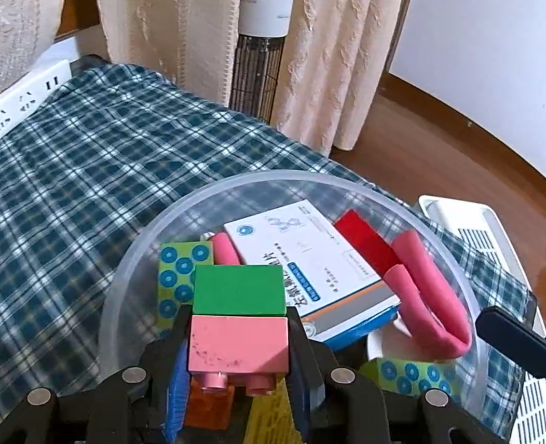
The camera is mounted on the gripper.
Question: which is nearer, the tower heater near (264,45) or the white power strip near (7,118)
Answer: The white power strip

Question: Is the orange block near (208,406) further back in the scene than pixel (196,332)?
Answer: Yes

Question: Work out which of pixel (236,55) and the pink-and-green block near (238,321) is closer to the camera.
Answer: The pink-and-green block near (238,321)

